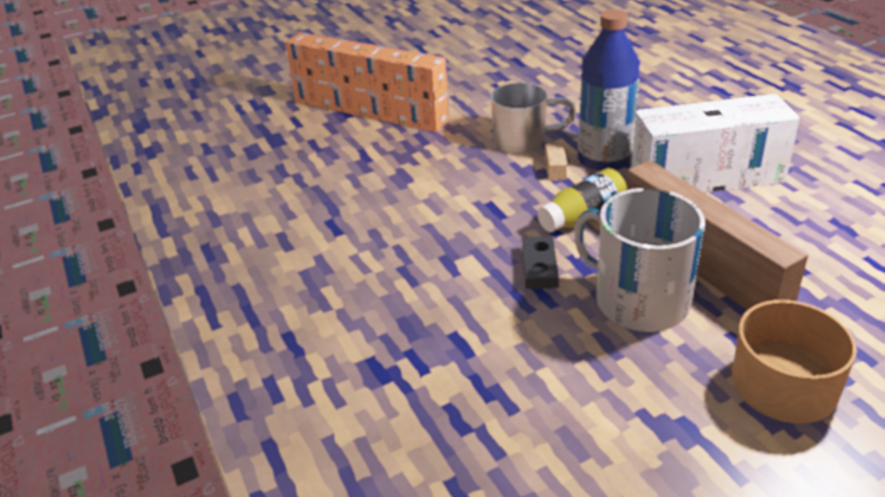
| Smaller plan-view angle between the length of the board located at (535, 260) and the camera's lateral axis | 89° |
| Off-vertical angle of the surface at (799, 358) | 90° |
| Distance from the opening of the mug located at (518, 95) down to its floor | 0.062 metres |
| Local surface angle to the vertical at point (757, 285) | 0° |
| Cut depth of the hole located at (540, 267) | 0.006 metres |
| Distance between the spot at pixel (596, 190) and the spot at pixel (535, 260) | 0.119 metres |
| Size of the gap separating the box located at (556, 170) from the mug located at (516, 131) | 0.022 metres |
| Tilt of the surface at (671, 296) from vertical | 1° |
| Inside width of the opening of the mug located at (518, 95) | 0.070 metres |
